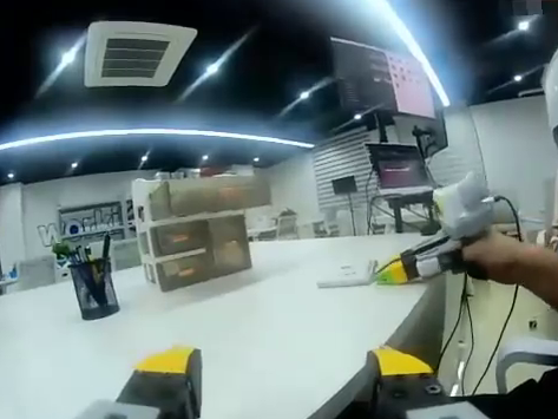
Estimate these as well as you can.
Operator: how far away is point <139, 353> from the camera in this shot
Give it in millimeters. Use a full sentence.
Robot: Relative to the camera, point <139, 353> sits at a depth of 198 mm.
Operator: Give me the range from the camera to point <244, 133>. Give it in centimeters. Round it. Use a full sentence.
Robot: Along the camera's viewing axis, point <244, 133> is 471 cm out.
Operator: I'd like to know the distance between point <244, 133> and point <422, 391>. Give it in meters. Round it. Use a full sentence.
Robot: distance from point <244, 133> to point <422, 391> is roughly 4.95 m
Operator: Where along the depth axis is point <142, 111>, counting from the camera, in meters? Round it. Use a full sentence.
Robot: The distance from the camera to point <142, 111> is 3.12 m.
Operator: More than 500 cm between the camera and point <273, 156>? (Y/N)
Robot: Y
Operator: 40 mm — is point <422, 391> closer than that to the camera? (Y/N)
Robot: N
